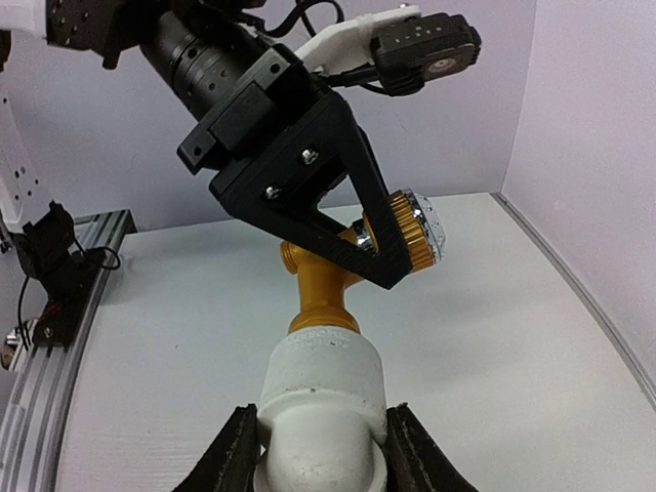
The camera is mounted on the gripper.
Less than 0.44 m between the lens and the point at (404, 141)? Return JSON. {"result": false}
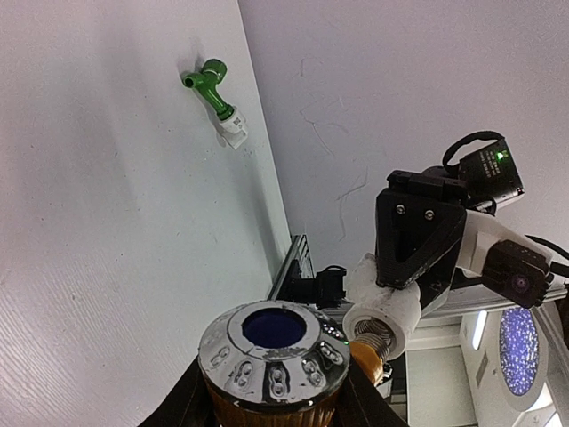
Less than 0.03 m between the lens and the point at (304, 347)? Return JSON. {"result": false}
